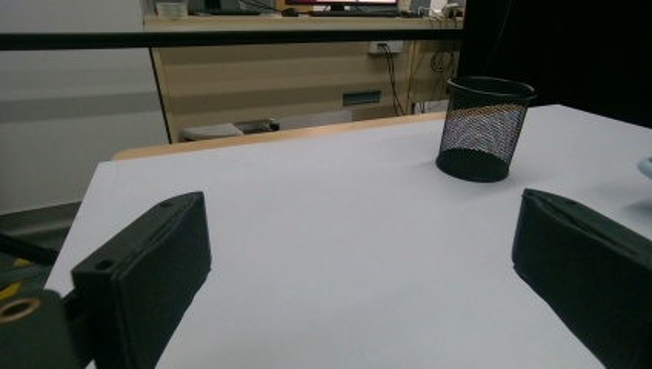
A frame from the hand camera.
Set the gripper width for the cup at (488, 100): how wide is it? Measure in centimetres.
7.6
